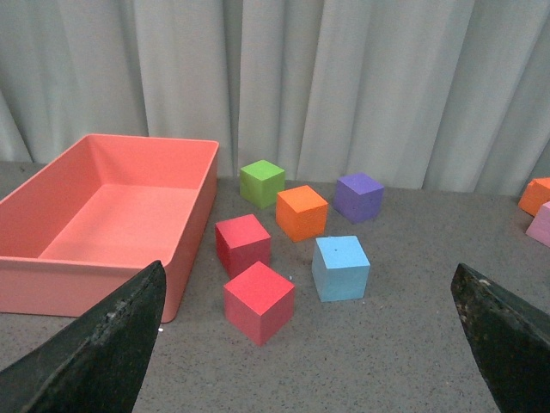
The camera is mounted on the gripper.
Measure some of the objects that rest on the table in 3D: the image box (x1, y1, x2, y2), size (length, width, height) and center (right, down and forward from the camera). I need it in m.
1. pink cube: [224, 262, 295, 346], [0.062, 0.059, 0.057], [-0.018, 0.117, 0.400] m
2. light blue cube: [312, 236, 370, 302], [0.064, 0.057, 0.061], [0.082, 0.085, 0.456] m

